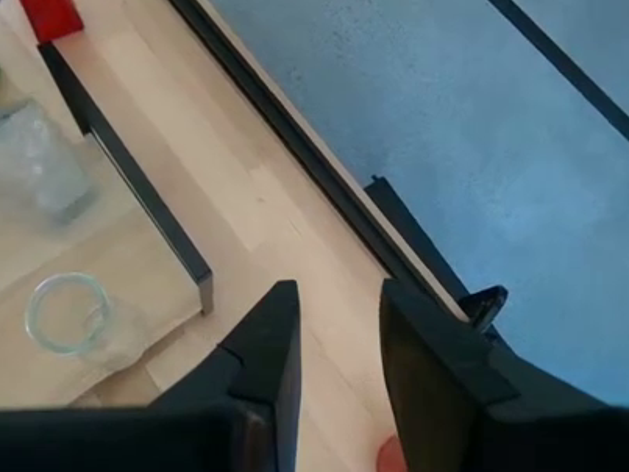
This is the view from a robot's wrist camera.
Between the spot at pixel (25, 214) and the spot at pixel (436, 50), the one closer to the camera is the spot at pixel (25, 214).
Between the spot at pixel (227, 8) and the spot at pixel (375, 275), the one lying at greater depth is the spot at pixel (227, 8).
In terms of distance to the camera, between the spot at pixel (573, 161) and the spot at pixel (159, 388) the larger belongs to the spot at pixel (573, 161).
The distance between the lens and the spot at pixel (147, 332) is 17 inches.
